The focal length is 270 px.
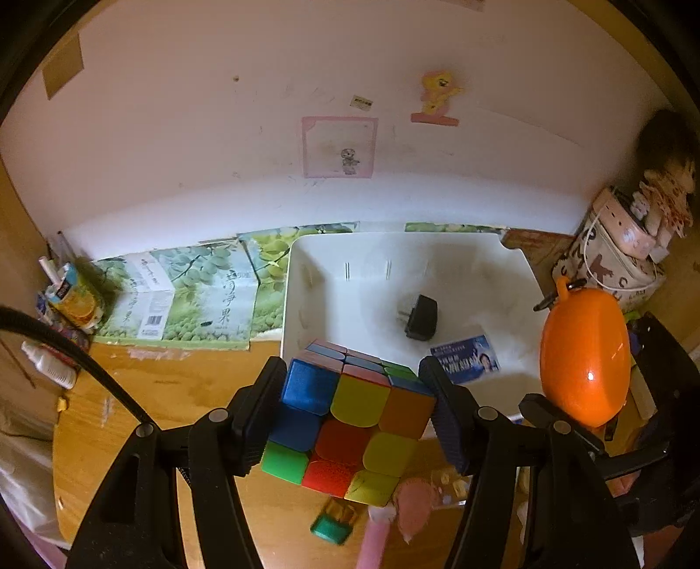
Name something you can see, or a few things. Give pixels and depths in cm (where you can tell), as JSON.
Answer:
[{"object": "white bin", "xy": [302, 280]}, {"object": "card", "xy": [466, 357], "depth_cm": 29.1}]

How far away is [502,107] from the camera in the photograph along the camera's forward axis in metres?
0.194

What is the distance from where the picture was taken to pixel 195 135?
20.3cm

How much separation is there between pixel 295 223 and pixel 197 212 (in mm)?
126

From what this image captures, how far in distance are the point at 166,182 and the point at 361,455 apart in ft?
1.057

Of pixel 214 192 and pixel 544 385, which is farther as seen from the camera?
pixel 214 192

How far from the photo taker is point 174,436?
65 mm

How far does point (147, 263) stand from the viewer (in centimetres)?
33.3

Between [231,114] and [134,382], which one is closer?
[231,114]

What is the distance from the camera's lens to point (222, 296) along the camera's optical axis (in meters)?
0.380

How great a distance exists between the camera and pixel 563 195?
27.9 cm

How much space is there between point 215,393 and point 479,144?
428 mm

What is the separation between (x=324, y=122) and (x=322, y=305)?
23.7 centimetres

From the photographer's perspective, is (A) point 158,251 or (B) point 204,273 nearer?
(A) point 158,251

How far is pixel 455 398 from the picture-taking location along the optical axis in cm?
8.3

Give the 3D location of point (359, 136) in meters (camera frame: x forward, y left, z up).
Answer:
(0.230, -0.009, 0.152)

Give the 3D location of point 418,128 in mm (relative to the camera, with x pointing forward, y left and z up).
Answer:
(224, -67, 162)

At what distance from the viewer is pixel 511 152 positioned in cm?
23.8
